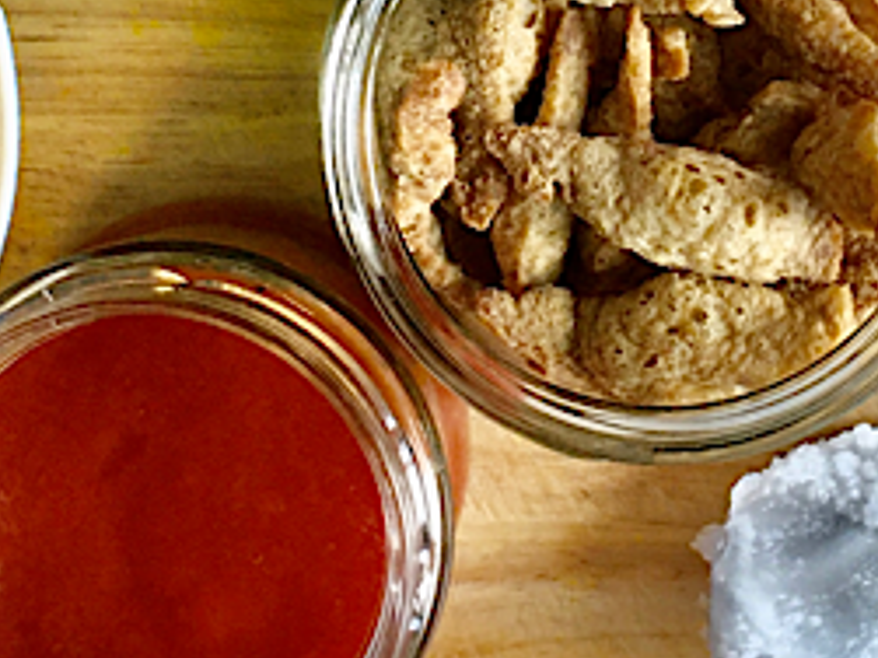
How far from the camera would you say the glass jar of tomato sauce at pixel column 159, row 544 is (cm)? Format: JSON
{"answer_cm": 38.2}
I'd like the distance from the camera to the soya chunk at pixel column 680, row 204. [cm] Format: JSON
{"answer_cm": 37.6}
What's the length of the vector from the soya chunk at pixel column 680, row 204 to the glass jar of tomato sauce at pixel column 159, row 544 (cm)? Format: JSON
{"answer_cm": 7.7}
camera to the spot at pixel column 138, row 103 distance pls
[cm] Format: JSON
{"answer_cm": 42.6}
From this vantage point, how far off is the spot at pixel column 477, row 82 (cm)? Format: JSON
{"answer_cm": 38.8}
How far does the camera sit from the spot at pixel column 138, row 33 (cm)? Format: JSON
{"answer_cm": 42.5}
